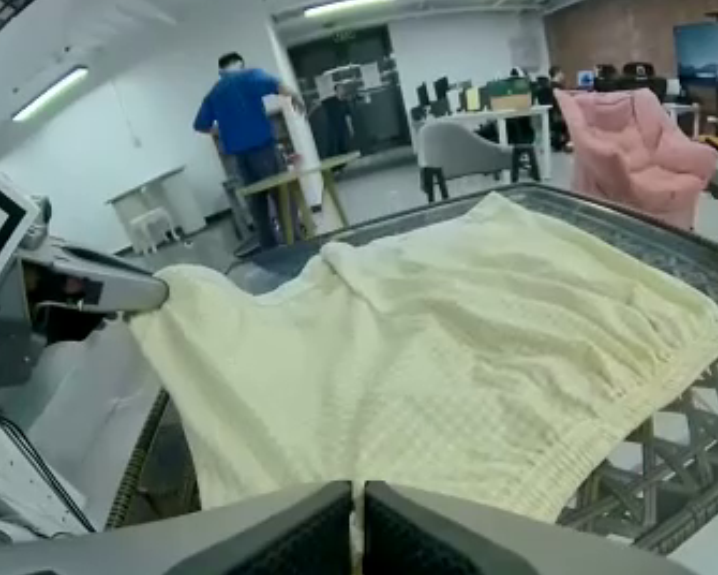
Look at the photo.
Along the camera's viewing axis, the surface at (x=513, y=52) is 4893 mm out.
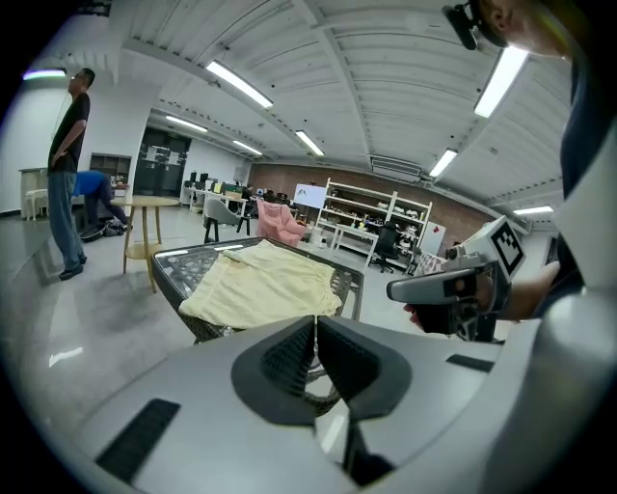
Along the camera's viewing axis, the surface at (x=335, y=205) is 4632 mm out.
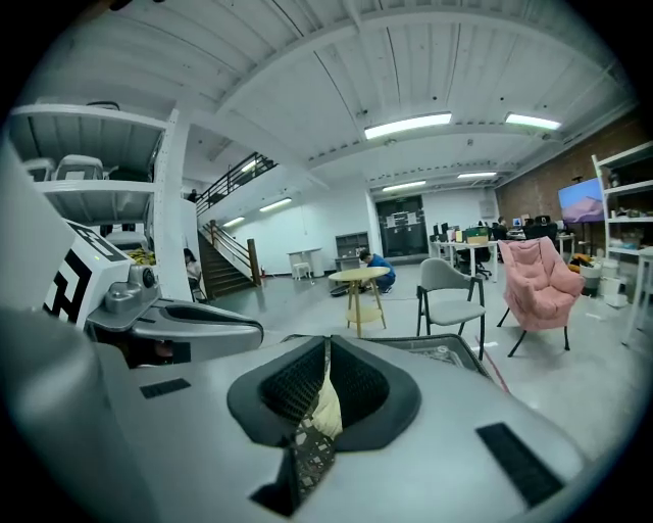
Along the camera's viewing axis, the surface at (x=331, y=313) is 2301 mm out.
